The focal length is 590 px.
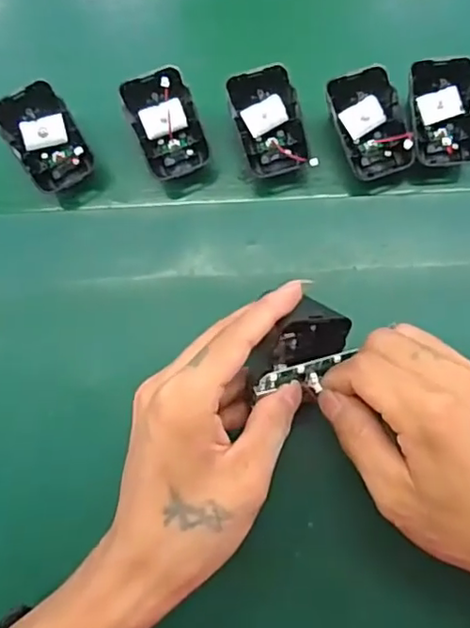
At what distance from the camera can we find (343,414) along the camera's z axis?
0.984 feet

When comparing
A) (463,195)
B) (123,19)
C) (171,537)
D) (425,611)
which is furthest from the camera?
(123,19)

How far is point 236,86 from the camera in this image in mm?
368

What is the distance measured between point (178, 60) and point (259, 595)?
16.50 inches

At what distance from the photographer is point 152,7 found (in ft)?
1.620

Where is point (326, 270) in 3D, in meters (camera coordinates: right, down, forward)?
(0.057, -0.028, 0.366)

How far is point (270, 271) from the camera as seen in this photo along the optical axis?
37.0 cm

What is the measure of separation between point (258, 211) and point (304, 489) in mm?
170

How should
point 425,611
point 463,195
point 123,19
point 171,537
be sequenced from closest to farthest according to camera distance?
point 171,537 → point 425,611 → point 463,195 → point 123,19

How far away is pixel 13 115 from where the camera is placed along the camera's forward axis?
15.12 inches

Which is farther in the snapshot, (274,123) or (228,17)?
(228,17)

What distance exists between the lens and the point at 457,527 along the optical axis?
10.31 inches

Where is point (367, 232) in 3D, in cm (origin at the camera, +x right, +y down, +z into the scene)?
(8.5, -5.3, 37.1)

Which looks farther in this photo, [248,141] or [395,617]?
[248,141]

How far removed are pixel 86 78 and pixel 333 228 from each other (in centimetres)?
26.0

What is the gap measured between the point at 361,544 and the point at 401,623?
42 millimetres

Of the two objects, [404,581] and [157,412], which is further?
[404,581]

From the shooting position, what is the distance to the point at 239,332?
27.8 cm

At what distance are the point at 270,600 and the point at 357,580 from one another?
4.8 centimetres

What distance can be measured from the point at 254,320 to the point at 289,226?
0.116 m

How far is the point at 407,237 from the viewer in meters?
0.366

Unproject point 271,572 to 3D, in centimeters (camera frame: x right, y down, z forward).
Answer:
(2.0, 13.7, 34.0)

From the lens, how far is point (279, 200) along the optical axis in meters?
0.382
